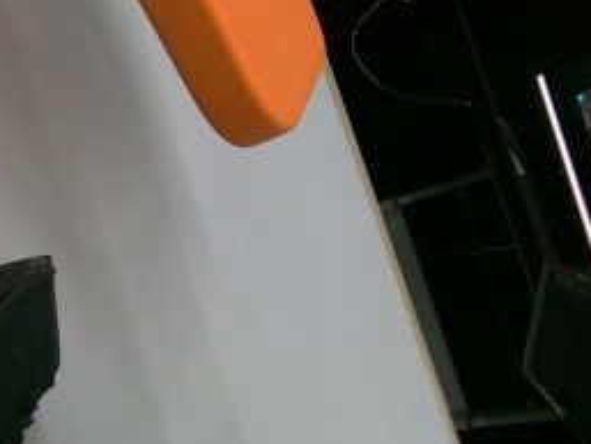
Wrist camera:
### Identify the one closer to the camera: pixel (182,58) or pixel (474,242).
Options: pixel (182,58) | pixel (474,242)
pixel (182,58)

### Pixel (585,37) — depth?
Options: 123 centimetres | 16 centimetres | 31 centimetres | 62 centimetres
123 centimetres

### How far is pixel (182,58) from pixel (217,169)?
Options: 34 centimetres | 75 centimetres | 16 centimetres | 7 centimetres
16 centimetres

